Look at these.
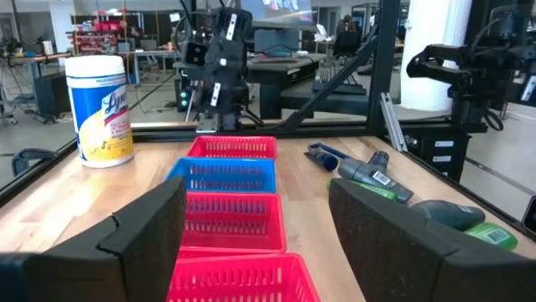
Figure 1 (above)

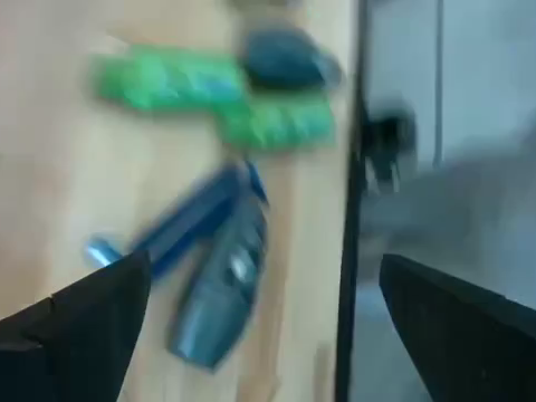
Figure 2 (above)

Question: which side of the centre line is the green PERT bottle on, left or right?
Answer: Left

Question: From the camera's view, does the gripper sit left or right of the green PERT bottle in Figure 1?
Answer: Left

